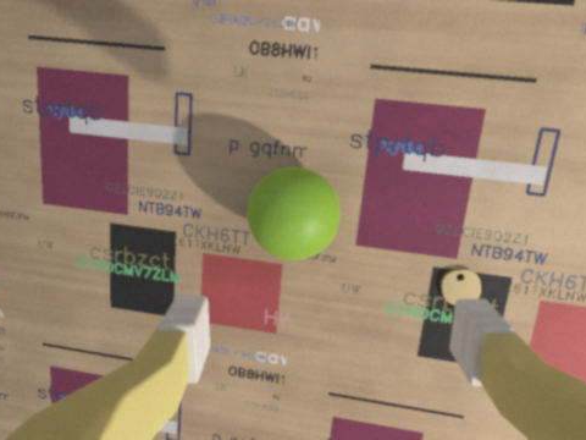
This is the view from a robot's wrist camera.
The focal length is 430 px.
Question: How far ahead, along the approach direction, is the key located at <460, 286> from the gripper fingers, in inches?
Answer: The key located at <460, 286>: 3 inches.

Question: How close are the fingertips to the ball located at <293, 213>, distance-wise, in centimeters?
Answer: It measures 7 centimeters.

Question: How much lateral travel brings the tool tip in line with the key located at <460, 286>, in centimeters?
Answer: For the key located at <460, 286>: 7 centimeters right.

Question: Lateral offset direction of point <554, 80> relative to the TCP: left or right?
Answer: It's right for point <554, 80>.

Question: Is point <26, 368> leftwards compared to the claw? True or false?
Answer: True

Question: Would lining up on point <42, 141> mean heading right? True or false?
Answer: False

